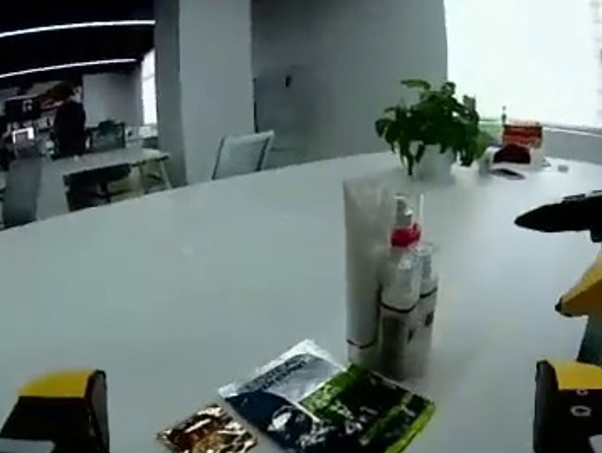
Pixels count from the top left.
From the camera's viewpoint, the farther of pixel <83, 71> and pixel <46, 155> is pixel <83, 71>.
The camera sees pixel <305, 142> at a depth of three hundred fifty-two centimetres.
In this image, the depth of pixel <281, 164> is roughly three hundred eighty-three centimetres.
